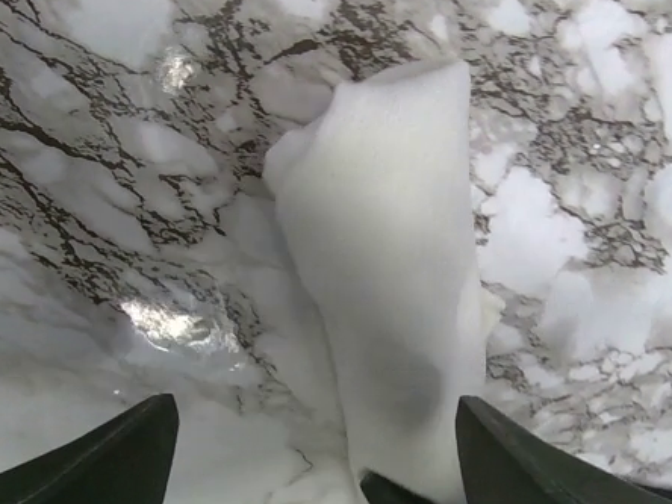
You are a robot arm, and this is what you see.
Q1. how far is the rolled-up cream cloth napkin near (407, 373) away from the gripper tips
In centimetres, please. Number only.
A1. 4.7

